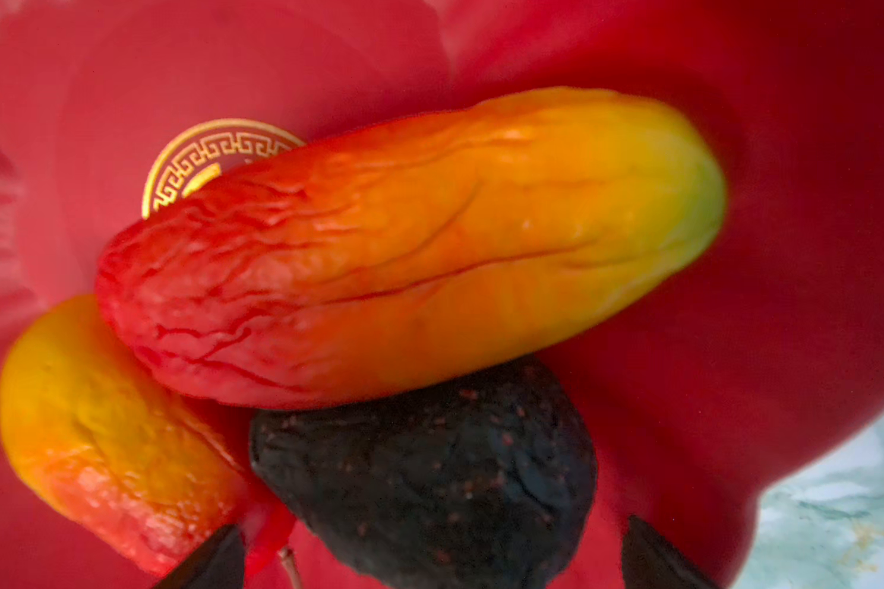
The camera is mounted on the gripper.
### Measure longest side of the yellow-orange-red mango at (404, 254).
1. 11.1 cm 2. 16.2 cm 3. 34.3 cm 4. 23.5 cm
1

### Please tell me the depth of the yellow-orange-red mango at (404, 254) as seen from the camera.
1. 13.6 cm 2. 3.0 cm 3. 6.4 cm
3

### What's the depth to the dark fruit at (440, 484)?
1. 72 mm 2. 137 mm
1

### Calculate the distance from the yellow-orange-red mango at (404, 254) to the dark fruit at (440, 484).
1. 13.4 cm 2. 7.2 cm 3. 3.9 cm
3

